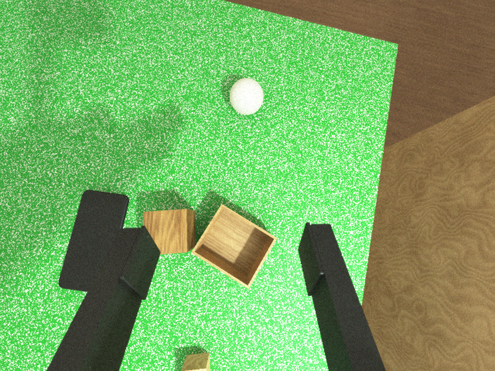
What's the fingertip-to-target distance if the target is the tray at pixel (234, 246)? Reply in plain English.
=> Distance from the fingertips to the tray at pixel (234, 246): 23.9cm.
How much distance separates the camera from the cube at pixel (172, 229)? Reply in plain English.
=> From the viewpoint of this photo, the cube at pixel (172, 229) is 27.7cm away.
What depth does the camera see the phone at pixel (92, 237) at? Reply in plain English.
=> From the lens, the phone at pixel (92, 237) is about 31.8cm away.
